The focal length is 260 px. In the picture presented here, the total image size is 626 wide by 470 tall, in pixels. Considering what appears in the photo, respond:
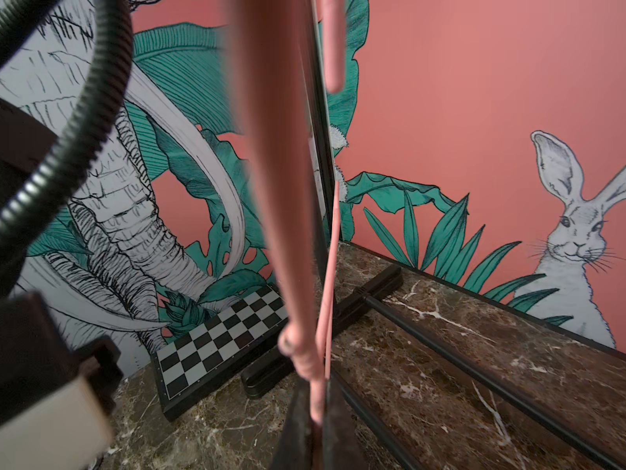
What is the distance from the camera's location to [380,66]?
0.544 meters

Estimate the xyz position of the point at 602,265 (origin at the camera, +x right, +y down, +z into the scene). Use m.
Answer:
(0.433, 0.043, 0.392)

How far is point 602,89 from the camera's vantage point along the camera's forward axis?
335 mm

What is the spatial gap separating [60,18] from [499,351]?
0.810 metres

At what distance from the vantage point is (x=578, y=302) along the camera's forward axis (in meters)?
0.431

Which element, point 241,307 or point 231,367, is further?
point 241,307

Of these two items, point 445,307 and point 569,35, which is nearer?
point 569,35

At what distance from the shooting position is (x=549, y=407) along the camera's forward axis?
1.134ft

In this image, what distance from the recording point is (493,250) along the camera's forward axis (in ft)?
1.657

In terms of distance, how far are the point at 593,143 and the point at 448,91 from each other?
215 mm

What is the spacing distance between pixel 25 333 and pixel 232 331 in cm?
49.7

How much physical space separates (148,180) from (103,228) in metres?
0.112

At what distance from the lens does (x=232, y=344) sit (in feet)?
1.638

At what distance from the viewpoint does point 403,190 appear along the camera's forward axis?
0.611 metres

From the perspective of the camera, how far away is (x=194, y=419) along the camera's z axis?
0.418 metres

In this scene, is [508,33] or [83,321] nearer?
[508,33]

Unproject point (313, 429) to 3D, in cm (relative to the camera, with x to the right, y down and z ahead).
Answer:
(0.0, 5.4, 7.7)
